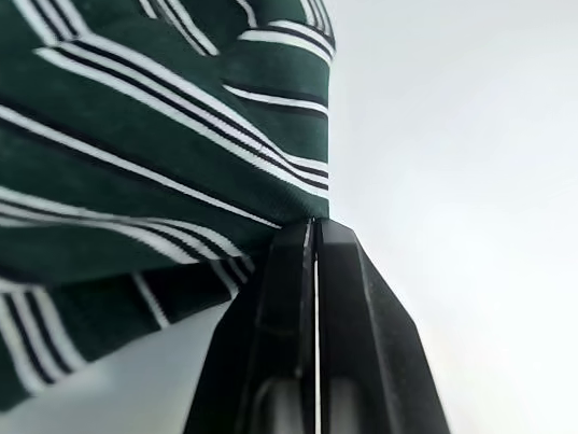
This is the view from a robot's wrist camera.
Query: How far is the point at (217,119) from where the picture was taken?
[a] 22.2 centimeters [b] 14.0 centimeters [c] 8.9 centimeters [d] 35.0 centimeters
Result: c
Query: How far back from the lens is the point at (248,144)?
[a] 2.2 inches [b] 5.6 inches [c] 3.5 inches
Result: c
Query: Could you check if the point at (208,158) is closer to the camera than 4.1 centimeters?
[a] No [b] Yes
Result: a
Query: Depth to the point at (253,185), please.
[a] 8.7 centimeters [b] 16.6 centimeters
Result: a
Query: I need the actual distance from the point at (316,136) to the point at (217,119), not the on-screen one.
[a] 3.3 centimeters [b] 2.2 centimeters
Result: a
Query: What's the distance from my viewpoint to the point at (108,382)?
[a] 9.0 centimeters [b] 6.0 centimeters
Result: a
